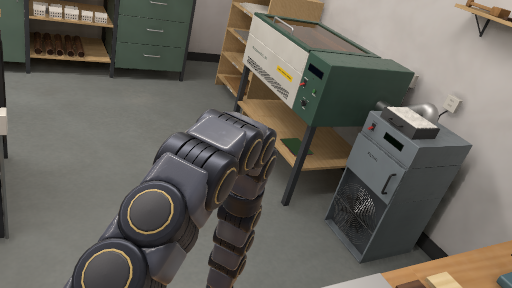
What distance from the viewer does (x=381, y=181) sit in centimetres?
214.7

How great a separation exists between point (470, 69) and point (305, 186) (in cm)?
128.1

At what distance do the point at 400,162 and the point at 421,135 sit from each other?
0.169 m

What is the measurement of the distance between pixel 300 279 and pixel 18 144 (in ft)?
6.197

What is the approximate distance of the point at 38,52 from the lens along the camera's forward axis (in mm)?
3356

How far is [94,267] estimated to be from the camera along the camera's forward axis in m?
0.303

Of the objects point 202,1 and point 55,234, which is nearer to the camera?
point 55,234

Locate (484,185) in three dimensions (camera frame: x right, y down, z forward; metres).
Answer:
(1.266, 0.230, 2.237)

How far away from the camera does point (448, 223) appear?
7.992ft

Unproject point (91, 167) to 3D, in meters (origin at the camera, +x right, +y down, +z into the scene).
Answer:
(-1.014, 0.145, 2.488)

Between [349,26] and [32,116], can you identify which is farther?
[349,26]

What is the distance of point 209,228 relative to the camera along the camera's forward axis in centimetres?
227.8

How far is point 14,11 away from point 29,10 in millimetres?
199

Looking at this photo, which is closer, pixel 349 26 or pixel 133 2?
pixel 349 26

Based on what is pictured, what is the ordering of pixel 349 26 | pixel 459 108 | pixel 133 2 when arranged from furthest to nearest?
pixel 133 2, pixel 349 26, pixel 459 108

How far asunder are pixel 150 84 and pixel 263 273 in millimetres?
2299

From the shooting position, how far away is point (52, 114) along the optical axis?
2.896m

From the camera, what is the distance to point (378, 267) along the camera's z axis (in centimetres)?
234.5

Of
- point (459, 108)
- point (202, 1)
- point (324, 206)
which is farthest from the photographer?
point (202, 1)

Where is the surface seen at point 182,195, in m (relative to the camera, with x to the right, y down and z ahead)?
(-0.061, 0.043, 0.333)

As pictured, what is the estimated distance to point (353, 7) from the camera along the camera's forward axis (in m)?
3.094

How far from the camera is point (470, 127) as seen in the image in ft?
7.543

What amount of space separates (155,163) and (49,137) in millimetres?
2624
